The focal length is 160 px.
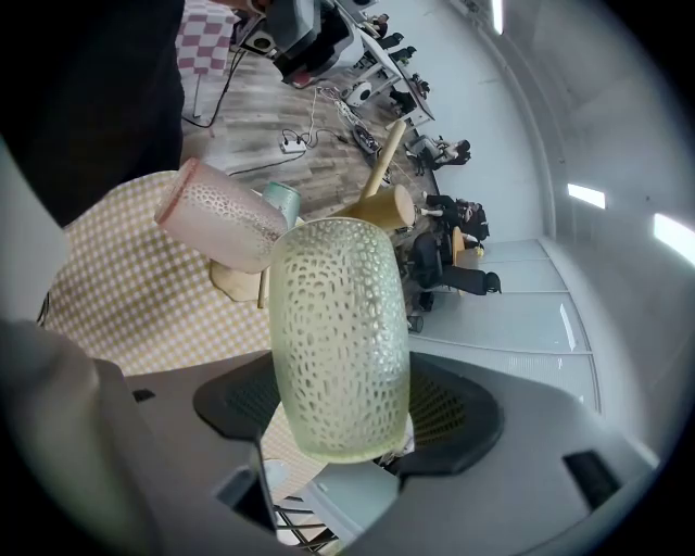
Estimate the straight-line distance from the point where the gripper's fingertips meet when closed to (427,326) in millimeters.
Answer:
2466

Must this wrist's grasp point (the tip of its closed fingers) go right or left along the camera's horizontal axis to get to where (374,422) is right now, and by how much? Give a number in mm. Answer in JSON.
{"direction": "right", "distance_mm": 20}

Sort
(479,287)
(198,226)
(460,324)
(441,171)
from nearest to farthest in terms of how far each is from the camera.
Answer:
(198,226) < (479,287) < (460,324) < (441,171)

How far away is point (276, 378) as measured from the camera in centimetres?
7.0

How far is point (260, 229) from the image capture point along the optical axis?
12.6cm

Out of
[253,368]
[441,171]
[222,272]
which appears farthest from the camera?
[441,171]

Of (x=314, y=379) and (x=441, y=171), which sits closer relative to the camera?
(x=314, y=379)

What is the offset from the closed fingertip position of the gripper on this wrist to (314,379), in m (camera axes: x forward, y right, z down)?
(-0.046, -0.006, -0.009)

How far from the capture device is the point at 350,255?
0.247ft

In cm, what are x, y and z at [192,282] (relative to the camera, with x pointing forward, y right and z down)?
(24.3, -28.5, 1.8)

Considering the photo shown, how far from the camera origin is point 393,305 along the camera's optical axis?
0.077 meters

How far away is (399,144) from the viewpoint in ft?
8.321

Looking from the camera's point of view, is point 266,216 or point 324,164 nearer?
point 266,216

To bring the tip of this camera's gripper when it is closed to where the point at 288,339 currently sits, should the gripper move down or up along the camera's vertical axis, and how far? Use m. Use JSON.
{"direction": "up", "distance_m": 0.023}

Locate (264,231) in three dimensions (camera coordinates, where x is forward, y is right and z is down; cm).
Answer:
(13.0, -6.9, -3.6)

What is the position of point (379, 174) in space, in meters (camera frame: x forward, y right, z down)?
(0.093, 0.022, -0.063)

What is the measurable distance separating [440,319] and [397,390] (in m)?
2.551

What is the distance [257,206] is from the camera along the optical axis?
12.3 cm

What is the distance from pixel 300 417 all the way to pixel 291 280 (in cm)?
6.6

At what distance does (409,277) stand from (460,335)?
1100 millimetres

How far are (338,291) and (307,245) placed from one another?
26 millimetres

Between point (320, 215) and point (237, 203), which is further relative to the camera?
point (320, 215)

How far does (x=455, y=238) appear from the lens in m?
1.865

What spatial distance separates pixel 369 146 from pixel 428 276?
172.7 centimetres

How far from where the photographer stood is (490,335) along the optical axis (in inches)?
59.85

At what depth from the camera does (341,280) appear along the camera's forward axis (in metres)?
0.072

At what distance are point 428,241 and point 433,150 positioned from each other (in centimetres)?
249.0
